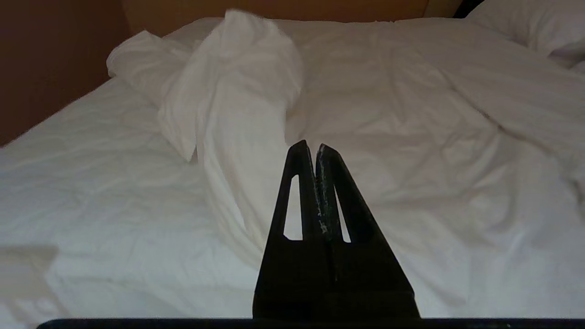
1. Estimate the true distance between pixel [15, 142] and the duvet at [237, 104]. (in cm) A rough figure will do. Return JSON.
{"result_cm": 66}
2. what depth is the duvet at [237, 104] at
(in cm) A rough figure will do. Return JSON.
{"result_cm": 45}
3. Tell me the distance between the camera and pixel [155, 105]. (in cm) A rough figure will do. Return JSON.
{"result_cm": 89}
4. pixel [369, 19] or pixel [475, 231] nearer to camera
Return JSON.
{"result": "pixel [475, 231]"}
